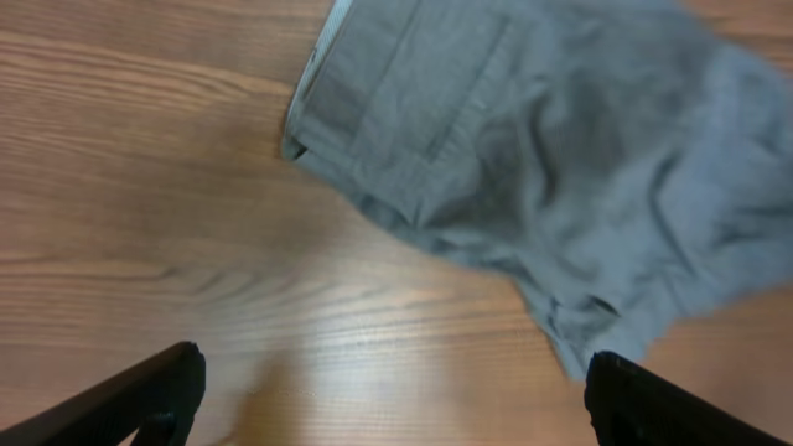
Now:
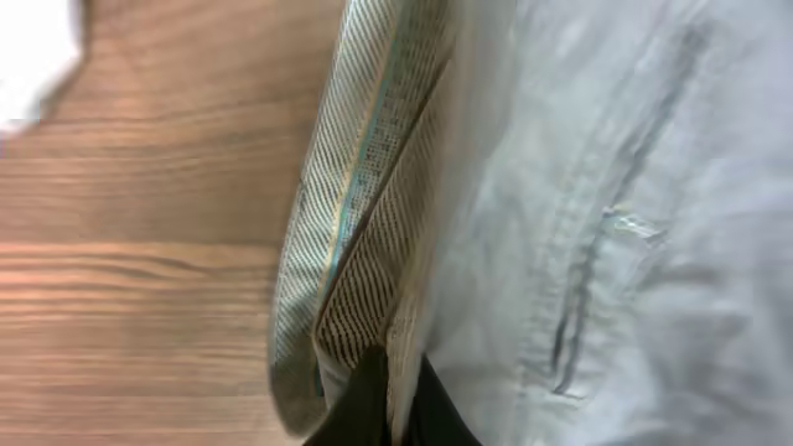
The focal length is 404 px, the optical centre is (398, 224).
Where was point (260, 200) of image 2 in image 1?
[289, 56]
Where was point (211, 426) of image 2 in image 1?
[229, 197]
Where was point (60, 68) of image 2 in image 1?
out of view
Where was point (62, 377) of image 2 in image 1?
[143, 148]
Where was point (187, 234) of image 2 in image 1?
[244, 69]
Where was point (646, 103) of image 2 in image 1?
[489, 44]
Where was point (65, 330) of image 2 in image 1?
[154, 116]
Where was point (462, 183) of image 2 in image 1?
[396, 68]
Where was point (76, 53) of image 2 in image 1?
out of view
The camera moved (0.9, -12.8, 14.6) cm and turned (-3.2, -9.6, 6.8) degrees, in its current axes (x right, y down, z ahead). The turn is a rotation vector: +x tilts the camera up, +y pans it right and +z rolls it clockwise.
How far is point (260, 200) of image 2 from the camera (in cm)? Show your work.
In image 1: (289, 56)
Lens distortion: small
Corrected for the turn = (289, 56) rotated by (3.2, 9.6, -6.8) degrees = (337, 45)
Disparity in y = 45 - 200 = -155 px
Pixels from centre = 45 - 224 = -179 px
Depth = (focal length × move down - pixels from centre × move ahead) / disparity = (404 × (-12.8) - (-179) × 14.6) / (-155) = (-5171.2 - (-2613.4)) / (-155) = -2557.8 / (-155) = 16.5 cm
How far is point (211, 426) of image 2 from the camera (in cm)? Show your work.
In image 1: (229, 197)
Lens distortion: small
Corrected for the turn = (229, 197) rotated by (3.2, 9.6, -6.8) degrees = (300, 192)
Disparity in y = 192 - 426 = -234 px
Pixels from centre = 192 - 224 = -32 px
Depth = (focal length × move down - pixels from centre × move ahead) / disparity = (404 × (-12.8) - (-32) × 14.6) / (-234) = (-5171.2 - (-467.2)) / (-234) = -4704 / (-234) = 20.1 cm
